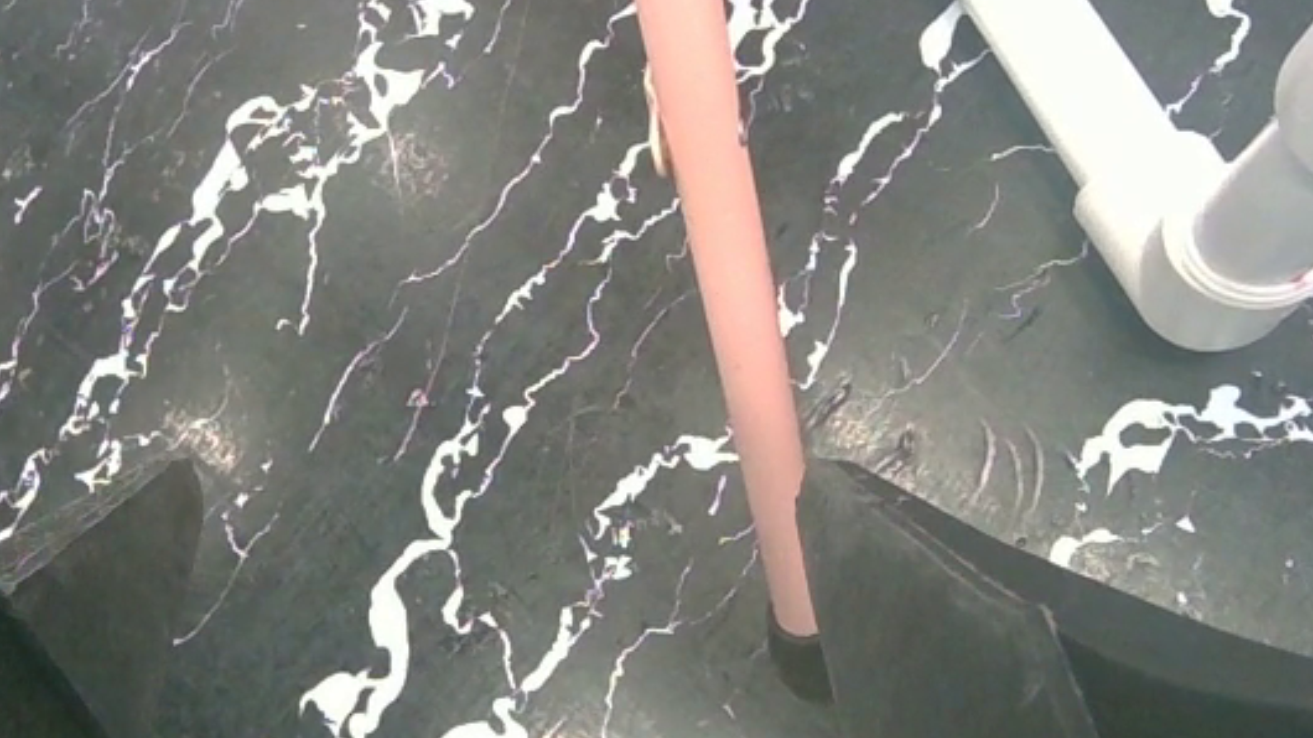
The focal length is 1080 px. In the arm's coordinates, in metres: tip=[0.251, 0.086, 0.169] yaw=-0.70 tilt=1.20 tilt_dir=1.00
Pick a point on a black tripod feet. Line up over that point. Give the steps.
Black tripod feet: pixel (789, 659)
Where the gripper would land: (675, 578)
Gap right in the picture ≈ 0.028 m
Gap up in the picture ≈ -0.022 m
Picture right, in the arm's axes = (cos(yaw), sin(yaw)) = (cos(-0.70), sin(-0.70)) = (0.765, -0.644)
Picture up, in the arm's axes = (-sin(yaw), cos(yaw)) = (0.644, 0.765)
Move = gap right × picture right + gap up × picture up = 0.028 × (0.765, -0.644) + (-0.022) × (0.644, 0.765) = (0.007, -0.035) m
Goal = tip + move = (0.251, 0.086) + (0.007, -0.035) = (0.258, 0.051) m
Distance to move = √(0.007² + (-0.035)²) = 0.036 m
Lined up to begin with (within 0.02 m)? 0.036 ≥ 0.02, so no
